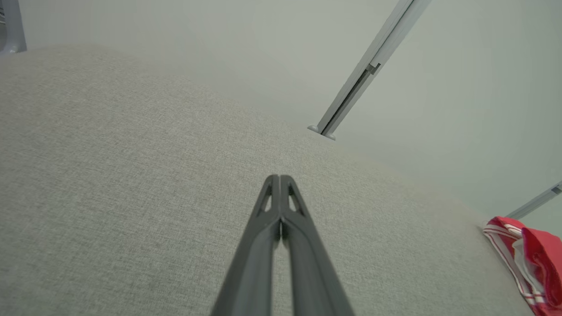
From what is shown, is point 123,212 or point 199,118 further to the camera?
point 199,118

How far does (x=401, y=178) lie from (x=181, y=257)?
17.93 inches

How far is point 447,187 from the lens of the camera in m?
0.93

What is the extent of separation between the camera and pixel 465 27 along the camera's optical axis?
597 mm

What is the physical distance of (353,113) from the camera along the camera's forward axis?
0.77m

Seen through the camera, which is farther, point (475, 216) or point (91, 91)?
point (475, 216)

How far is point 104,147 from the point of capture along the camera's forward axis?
21.2 centimetres

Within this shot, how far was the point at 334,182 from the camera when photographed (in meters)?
0.33

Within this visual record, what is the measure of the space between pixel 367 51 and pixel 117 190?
702mm

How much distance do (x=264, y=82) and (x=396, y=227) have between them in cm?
57.5

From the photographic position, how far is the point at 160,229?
0.18 metres

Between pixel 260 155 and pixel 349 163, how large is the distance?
18.6 cm

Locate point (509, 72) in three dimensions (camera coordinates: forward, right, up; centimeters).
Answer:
(65.2, 70.4, 26.4)

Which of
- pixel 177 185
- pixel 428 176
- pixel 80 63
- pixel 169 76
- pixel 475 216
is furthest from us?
pixel 428 176

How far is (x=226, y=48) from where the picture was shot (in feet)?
2.20

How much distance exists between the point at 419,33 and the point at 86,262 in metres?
0.81

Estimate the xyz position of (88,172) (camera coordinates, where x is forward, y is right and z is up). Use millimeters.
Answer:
(187, -162, -12)

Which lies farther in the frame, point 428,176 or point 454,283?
point 428,176

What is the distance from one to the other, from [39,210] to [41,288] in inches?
2.22

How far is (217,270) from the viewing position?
174mm

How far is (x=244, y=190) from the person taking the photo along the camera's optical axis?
24.4cm

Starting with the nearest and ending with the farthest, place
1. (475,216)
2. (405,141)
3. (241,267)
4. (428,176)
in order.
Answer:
1. (241,267)
2. (475,216)
3. (405,141)
4. (428,176)

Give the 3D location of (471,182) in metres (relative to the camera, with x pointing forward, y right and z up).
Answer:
(0.909, 0.804, -0.104)
